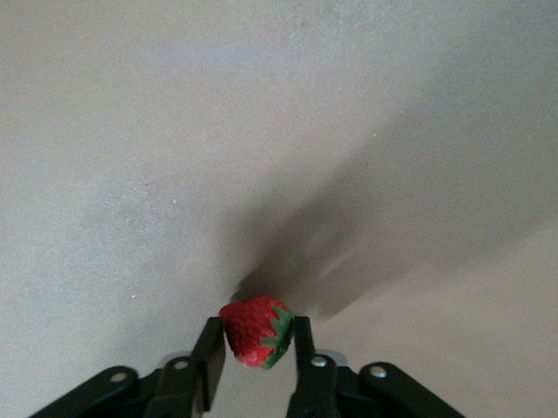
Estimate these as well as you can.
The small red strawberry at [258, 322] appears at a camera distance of 14 cm.
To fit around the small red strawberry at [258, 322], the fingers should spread 3 cm.
